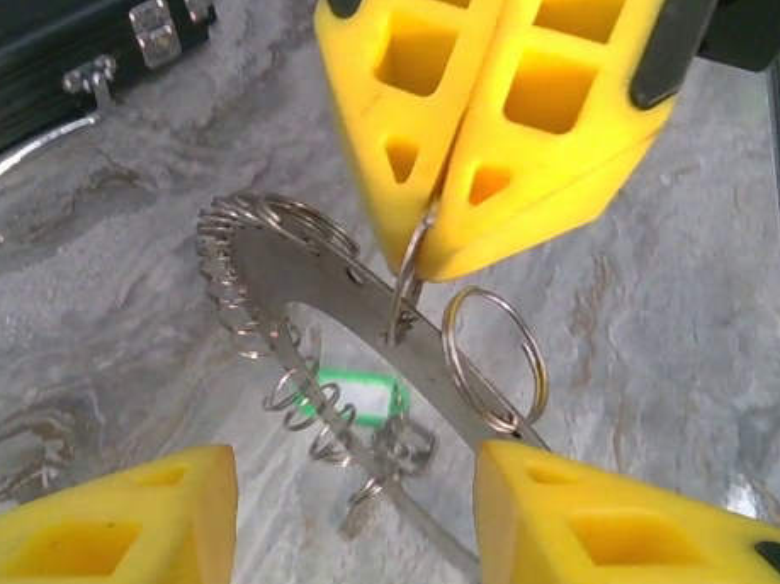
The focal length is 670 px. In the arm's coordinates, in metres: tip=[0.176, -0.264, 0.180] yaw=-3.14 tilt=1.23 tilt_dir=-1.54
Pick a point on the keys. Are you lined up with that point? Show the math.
Keys: pixel (361, 403)
Spot straight below the gripper: below the picture
Gap right in the picture: about -0.011 m
Gap up in the picture: about 0.106 m
Picture right, in the arm's axes = (cos(yaw), sin(yaw)) = (cos(-3.14), sin(-3.14)) = (-1.000, -0.002)
Picture up, in the arm's axes = (-sin(yaw), cos(yaw)) = (0.002, -1.000)
Move = gap right * picture right + gap up * picture up = -0.011 * (-1.000, -0.002) + 0.106 * (0.002, -1.000) = (0.011, -0.106) m
Target = tip + move = (0.176, -0.264) + (0.011, -0.106) = (0.187, -0.370) m
Length of the move = sqrt(0.011^2 + (-0.106)^2) = 0.107 m
Lined up (within 0.02 m)? 0.107 >= 0.02, so no
